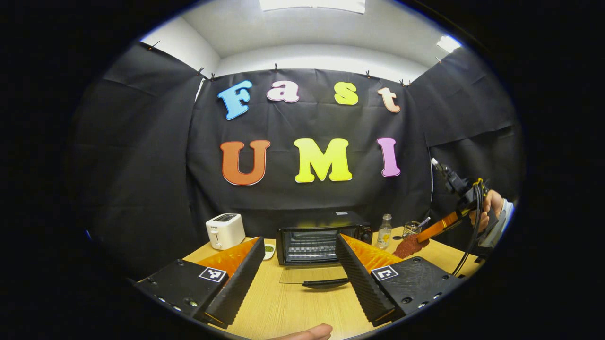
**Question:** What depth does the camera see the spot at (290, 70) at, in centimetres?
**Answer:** 90.9 cm.

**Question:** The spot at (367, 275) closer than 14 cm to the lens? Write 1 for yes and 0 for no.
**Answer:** 1

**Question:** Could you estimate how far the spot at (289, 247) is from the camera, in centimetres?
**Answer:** 56.2 cm.

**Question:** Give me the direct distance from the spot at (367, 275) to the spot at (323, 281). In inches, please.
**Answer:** 17.3 in.

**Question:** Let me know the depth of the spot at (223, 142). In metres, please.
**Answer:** 0.834 m.

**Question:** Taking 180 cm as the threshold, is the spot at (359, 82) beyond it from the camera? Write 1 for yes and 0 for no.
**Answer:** 0

